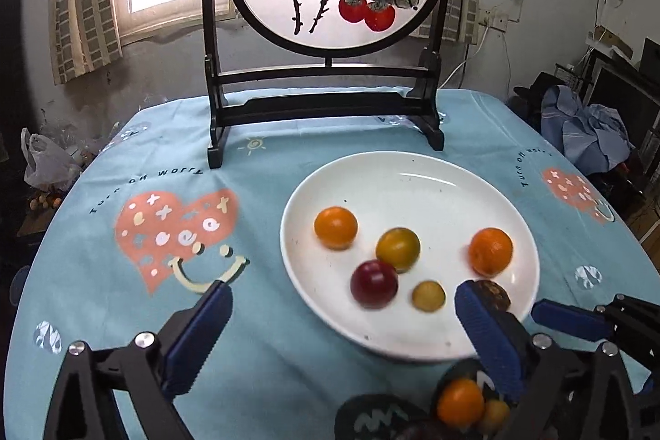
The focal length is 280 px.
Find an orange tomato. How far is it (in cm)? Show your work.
Position in the image: (336, 227)
Endpoints: (314, 220), (356, 234)
Size in pixels = √((356 − 314)² + (234 − 220)²) = 44 px
True size ≈ 3.9 cm
Distance from the camera = focal length × true size / size in pixels = 280 × 3.9 / 44 = 24.8 cm
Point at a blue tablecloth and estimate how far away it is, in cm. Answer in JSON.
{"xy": [161, 169], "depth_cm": 33.5}
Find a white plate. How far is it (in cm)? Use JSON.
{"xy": [434, 183], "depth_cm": 33.6}
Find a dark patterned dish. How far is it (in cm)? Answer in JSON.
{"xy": [379, 423], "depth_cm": 14.8}
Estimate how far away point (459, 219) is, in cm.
29.8
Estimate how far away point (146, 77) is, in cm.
78.4
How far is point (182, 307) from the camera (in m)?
0.199
